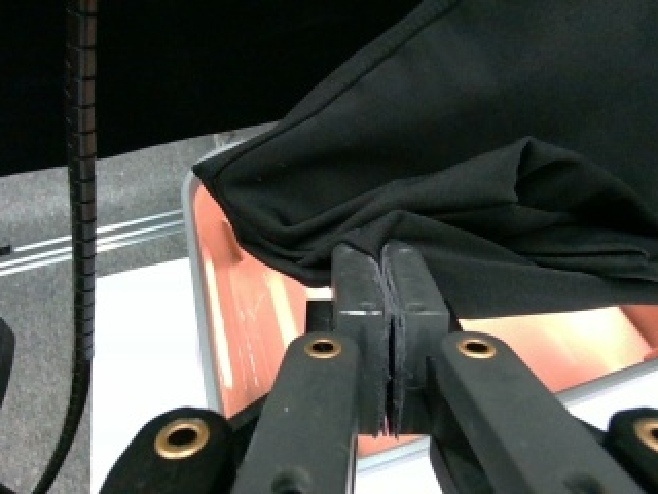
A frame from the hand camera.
Query: whether pixel (619, 340) is farther from the viewer than pixel (5, 427)
True or false?
Result: false
Query: How far off is pixel (64, 186) from whoever took this picture?
Result: 1325 millimeters
Query: I'd like the distance from the camera to pixel (23, 466).
Result: 861 millimeters
Query: hey which is further back, pixel (397, 355) or pixel (274, 60)
Result: pixel (274, 60)
Query: the depth at pixel (284, 149)?
Result: 139 millimeters
Query: In three-dimensional space, how far apart are pixel (274, 60) and pixel (23, 466)?
Result: 971 millimeters
